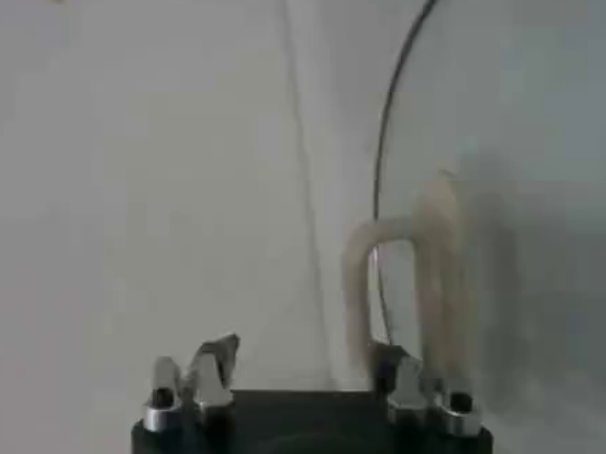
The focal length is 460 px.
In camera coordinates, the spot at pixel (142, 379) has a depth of 57 centimetres.
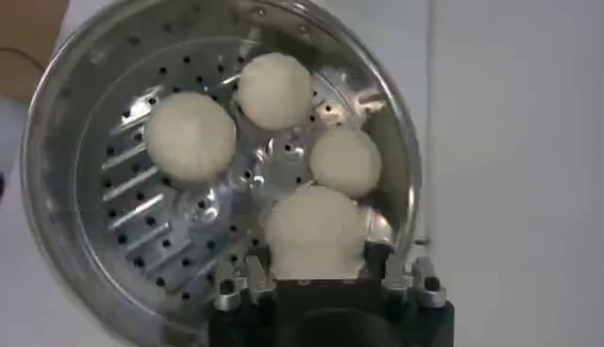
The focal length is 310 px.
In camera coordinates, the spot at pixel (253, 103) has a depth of 28 centimetres.
